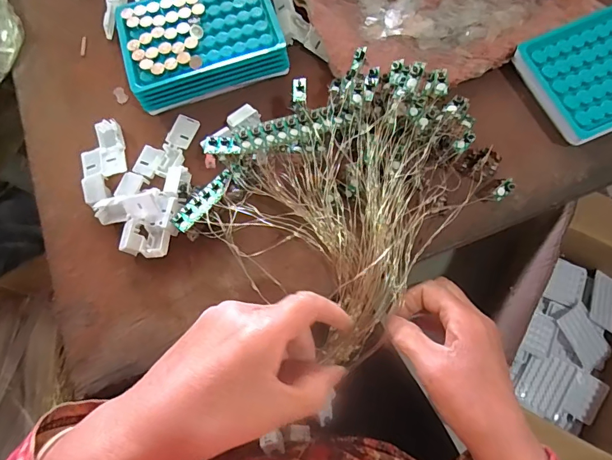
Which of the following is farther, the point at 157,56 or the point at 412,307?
the point at 157,56

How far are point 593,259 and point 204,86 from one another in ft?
3.16

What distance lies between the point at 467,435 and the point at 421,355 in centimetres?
5.1

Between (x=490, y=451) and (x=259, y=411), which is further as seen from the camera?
(x=490, y=451)

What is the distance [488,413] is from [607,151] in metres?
0.23

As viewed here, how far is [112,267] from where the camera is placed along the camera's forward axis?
1.089 feet

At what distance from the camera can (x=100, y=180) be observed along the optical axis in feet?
1.13

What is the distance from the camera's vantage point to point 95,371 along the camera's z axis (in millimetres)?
307

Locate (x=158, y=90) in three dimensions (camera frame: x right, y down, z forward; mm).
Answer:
(-125, -118, 350)

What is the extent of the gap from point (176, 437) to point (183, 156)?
0.750ft

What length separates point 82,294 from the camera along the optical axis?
12.87 inches

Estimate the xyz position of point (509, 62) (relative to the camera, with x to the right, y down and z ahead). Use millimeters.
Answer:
(175, -144, 356)

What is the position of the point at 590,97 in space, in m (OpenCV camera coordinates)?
(0.225, -0.105, 0.328)

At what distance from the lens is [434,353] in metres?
0.26

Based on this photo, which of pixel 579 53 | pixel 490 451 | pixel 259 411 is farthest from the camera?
pixel 579 53

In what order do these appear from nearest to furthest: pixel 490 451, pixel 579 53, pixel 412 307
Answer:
pixel 490 451, pixel 412 307, pixel 579 53

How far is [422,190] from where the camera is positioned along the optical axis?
317mm

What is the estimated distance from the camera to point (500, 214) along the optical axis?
0.32 meters

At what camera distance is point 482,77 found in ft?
1.19

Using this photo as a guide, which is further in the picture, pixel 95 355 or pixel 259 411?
pixel 95 355

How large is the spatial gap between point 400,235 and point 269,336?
138 mm

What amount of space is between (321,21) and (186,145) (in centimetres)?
16.0

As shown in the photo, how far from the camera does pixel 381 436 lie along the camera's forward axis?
1.956 feet
